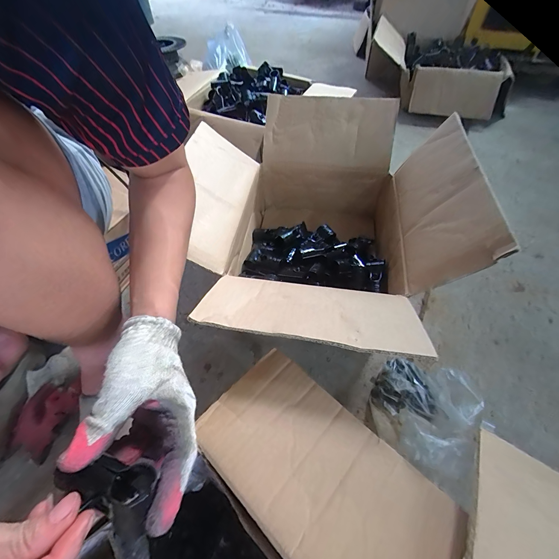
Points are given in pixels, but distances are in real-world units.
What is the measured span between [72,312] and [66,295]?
2.7cm

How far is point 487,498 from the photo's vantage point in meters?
0.254

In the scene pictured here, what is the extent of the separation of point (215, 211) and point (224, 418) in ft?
1.042

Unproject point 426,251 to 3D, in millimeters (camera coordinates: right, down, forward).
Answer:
(211, -41, 409)

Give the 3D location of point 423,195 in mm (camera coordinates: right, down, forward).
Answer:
(237, -139, 469)

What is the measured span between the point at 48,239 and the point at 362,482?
340 millimetres

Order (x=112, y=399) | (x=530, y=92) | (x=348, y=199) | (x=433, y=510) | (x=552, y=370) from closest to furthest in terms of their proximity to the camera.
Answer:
1. (x=112, y=399)
2. (x=433, y=510)
3. (x=552, y=370)
4. (x=348, y=199)
5. (x=530, y=92)

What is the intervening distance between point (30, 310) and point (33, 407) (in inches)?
12.11

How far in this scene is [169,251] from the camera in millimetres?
322

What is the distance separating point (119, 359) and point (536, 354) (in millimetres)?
634

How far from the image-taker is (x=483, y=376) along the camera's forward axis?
0.478 m

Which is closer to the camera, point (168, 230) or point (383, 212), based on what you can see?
point (168, 230)

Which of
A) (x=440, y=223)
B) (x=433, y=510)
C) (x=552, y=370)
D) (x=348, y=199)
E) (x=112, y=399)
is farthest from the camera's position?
(x=348, y=199)

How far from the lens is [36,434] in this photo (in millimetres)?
407

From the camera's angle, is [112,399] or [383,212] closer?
[112,399]

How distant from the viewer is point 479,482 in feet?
0.852

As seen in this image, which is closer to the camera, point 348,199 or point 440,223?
point 440,223

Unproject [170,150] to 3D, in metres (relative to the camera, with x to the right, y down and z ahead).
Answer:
(-0.109, -0.129, 0.285)

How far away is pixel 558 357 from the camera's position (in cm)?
48.1

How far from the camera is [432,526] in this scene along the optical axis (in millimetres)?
259

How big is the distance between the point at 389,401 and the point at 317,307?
0.673 ft

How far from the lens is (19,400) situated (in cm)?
44.2

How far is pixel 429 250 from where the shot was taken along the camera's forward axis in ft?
1.332
